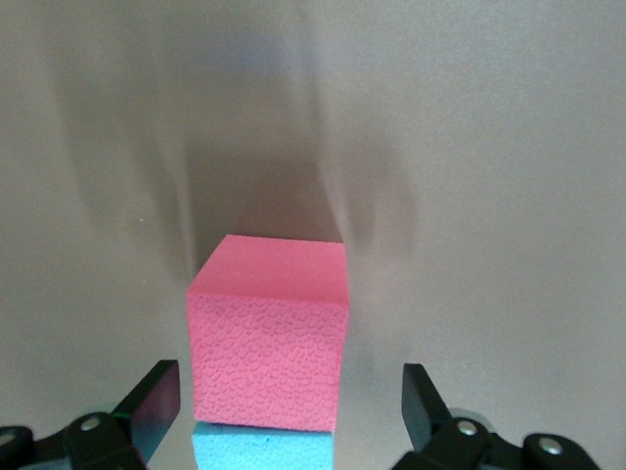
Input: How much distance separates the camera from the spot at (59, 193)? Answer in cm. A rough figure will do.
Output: 19 centimetres
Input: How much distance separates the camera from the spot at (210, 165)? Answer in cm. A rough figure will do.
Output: 18 centimetres
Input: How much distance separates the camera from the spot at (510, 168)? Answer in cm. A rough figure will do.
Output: 16 centimetres
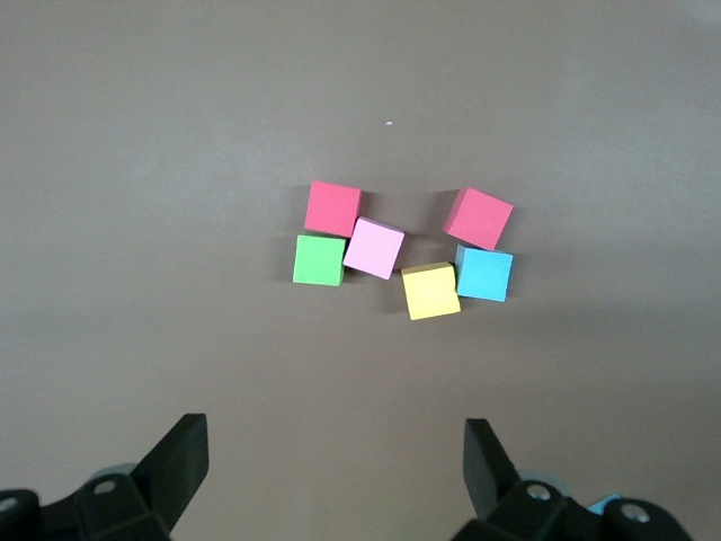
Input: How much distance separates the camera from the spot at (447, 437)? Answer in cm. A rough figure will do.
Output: 64 centimetres
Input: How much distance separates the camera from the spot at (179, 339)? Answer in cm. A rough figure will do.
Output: 63 centimetres
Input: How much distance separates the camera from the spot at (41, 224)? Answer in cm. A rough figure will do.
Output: 62 centimetres
